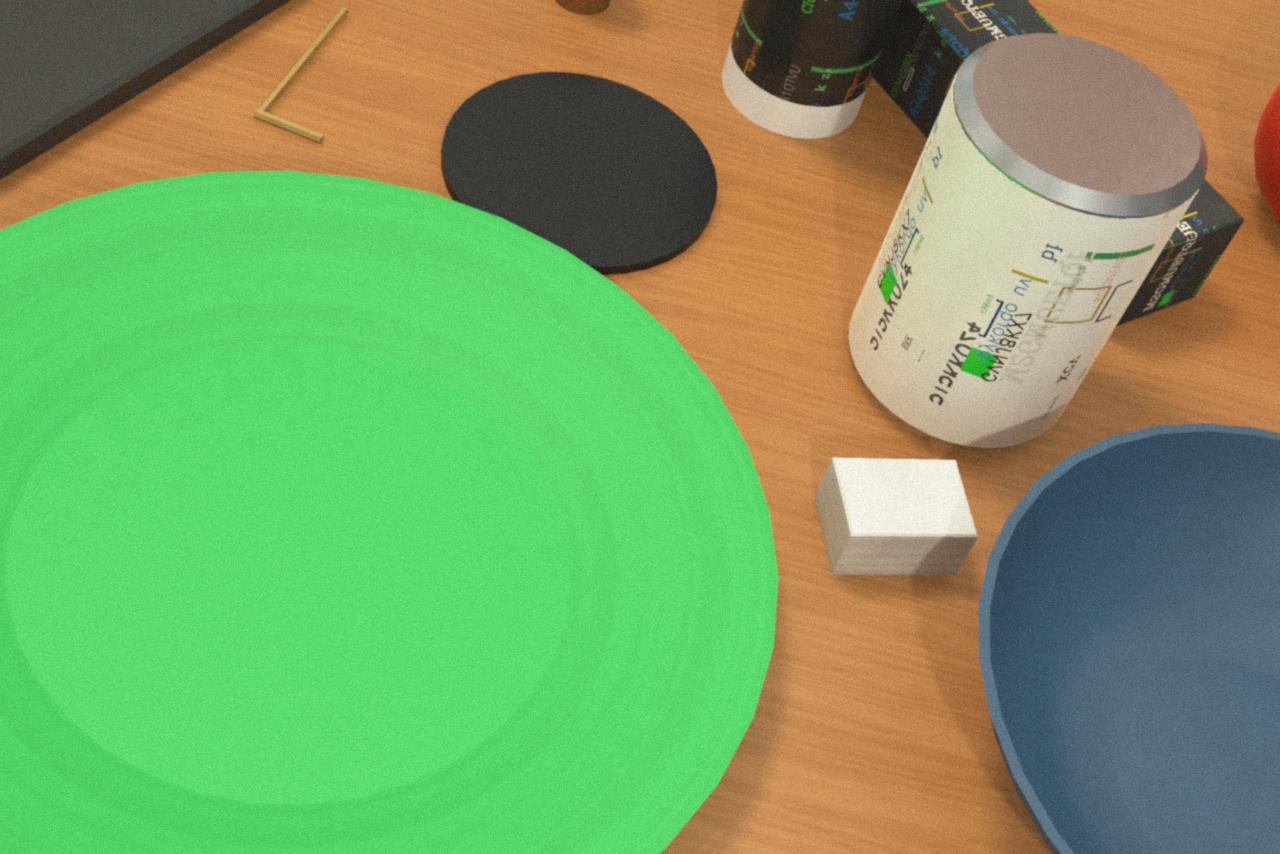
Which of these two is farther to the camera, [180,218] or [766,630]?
[180,218]

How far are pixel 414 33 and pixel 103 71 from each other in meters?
0.113

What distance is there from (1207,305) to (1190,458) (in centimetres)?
12.1

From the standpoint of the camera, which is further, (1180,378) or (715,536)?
(1180,378)

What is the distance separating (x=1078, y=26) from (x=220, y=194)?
363 mm

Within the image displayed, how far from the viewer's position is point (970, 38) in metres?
0.606

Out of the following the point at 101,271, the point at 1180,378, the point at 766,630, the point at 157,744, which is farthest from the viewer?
the point at 1180,378

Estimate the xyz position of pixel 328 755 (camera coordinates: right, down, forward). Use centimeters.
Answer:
(-7.7, 8.1, 42.6)

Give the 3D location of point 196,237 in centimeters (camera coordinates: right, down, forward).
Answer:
(-13.1, -5.6, 50.9)

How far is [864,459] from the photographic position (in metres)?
0.499

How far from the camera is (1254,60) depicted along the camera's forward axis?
70.3 centimetres

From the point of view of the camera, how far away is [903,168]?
617 millimetres

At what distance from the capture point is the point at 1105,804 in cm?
46.1

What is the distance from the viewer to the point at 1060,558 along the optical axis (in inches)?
19.09

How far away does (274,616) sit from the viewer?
1.470ft

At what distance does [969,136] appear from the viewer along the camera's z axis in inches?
18.32

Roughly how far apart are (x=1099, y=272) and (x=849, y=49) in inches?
6.00
